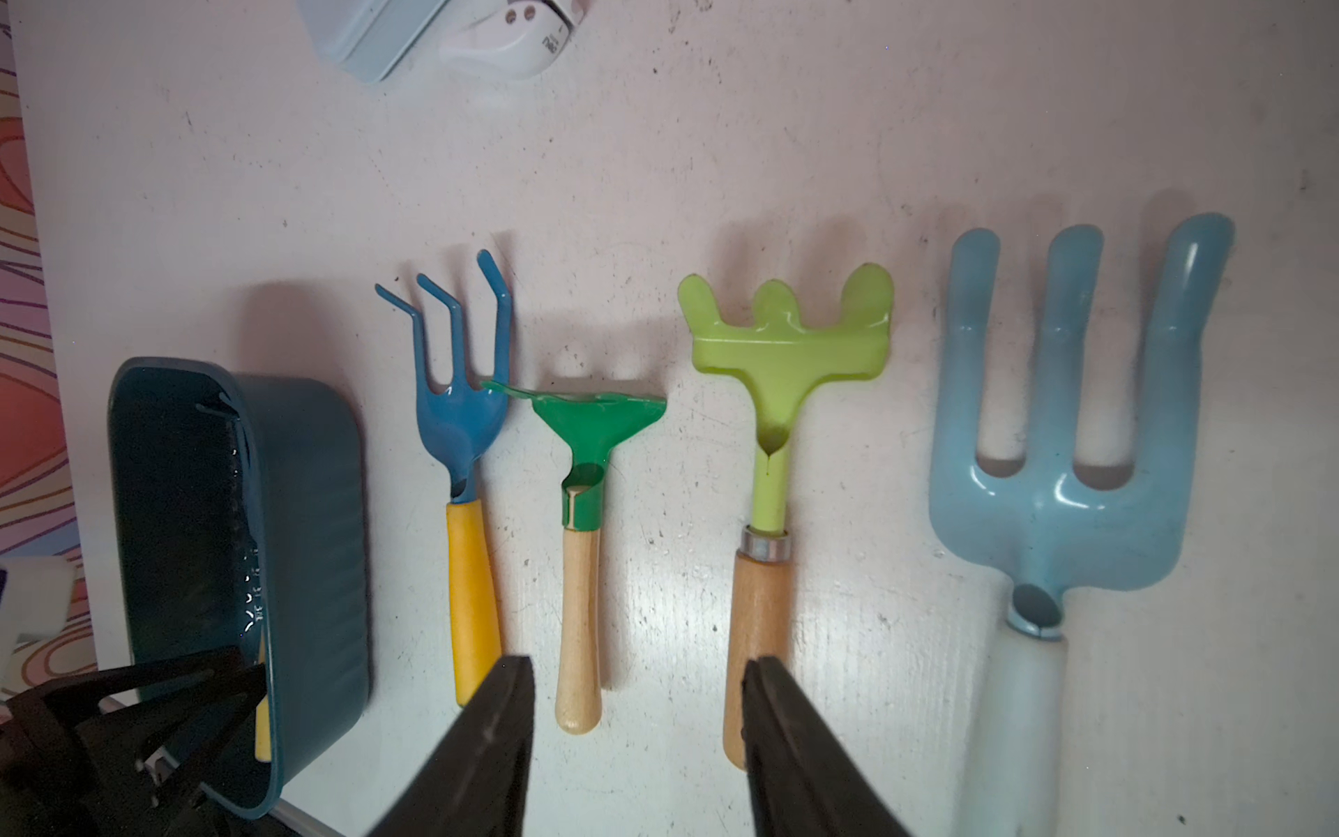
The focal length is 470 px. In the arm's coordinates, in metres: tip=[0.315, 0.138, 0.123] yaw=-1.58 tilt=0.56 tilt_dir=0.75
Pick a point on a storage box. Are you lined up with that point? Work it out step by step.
Storage box: pixel (312, 520)
Where the gripper would land: (747, 544)
Error right in the image ≈ -0.233 m
Error up in the image ≈ -0.014 m, ignoring height (the point only appears above the landing spot because of the viewpoint)
Image right, in the arm's axes = (cos(yaw), sin(yaw)) = (cos(-1.58), sin(-1.58)) = (-0.009, -1.000)
Image up, in the arm's axes = (-sin(yaw), cos(yaw)) = (1.000, -0.009)
Move = error right * image right + error up * image up = -0.233 * (-0.009, -1.000) + (-0.014) * (1.000, -0.009) = (-0.012, 0.233) m
Goal = tip + move = (0.315, 0.138) + (-0.012, 0.233) = (0.303, 0.371) m
Length of the move = sqrt((-0.012)^2 + 0.233^2) = 0.233 m
Lined up (within 0.02 m)? 0.233 >= 0.02, so no
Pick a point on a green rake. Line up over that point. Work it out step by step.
Green rake: pixel (588, 426)
Where the gripper would land: (747, 544)
Error right in the image ≈ -0.077 m
Error up in the image ≈ 0.038 m
Image right, in the arm's axes = (cos(yaw), sin(yaw)) = (cos(-1.58), sin(-1.58)) = (-0.009, -1.000)
Image up, in the arm's axes = (-sin(yaw), cos(yaw)) = (1.000, -0.009)
Move = error right * image right + error up * image up = -0.077 * (-0.009, -1.000) + 0.038 * (1.000, -0.009) = (0.039, 0.077) m
Goal = tip + move = (0.315, 0.138) + (0.039, 0.077) = (0.354, 0.215) m
Length of the move = sqrt(0.039^2 + 0.077^2) = 0.086 m
Lined up already (within 0.02 m)? 0.086 >= 0.02, so no
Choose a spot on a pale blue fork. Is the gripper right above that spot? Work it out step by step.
Pale blue fork: pixel (1064, 473)
Where the gripper would land: (747, 544)
Error right in the image ≈ 0.099 m
Error up in the image ≈ 0.032 m
Image right, in the arm's axes = (cos(yaw), sin(yaw)) = (cos(-1.58), sin(-1.58)) = (-0.009, -1.000)
Image up, in the arm's axes = (-sin(yaw), cos(yaw)) = (1.000, -0.009)
Move = error right * image right + error up * image up = 0.099 * (-0.009, -1.000) + 0.032 * (1.000, -0.009) = (0.031, -0.099) m
Goal = tip + move = (0.315, 0.138) + (0.031, -0.099) = (0.346, 0.039) m
Length of the move = sqrt(0.031^2 + (-0.099)^2) = 0.104 m
Lined up (within 0.02 m)? 0.104 >= 0.02, so no
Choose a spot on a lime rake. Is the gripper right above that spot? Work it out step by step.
Lime rake: pixel (786, 348)
Where the gripper would land: (747, 544)
Error right in the image ≈ 0.012 m
Error up in the image ≈ 0.070 m
Image right, in the arm's axes = (cos(yaw), sin(yaw)) = (cos(-1.58), sin(-1.58)) = (-0.009, -1.000)
Image up, in the arm's axes = (-sin(yaw), cos(yaw)) = (1.000, -0.009)
Move = error right * image right + error up * image up = 0.012 * (-0.009, -1.000) + 0.070 * (1.000, -0.009) = (0.070, -0.013) m
Goal = tip + move = (0.315, 0.138) + (0.070, -0.013) = (0.385, 0.125) m
Length of the move = sqrt(0.070^2 + (-0.013)^2) = 0.071 m
Lined up (within 0.02 m)? 0.071 >= 0.02, so no
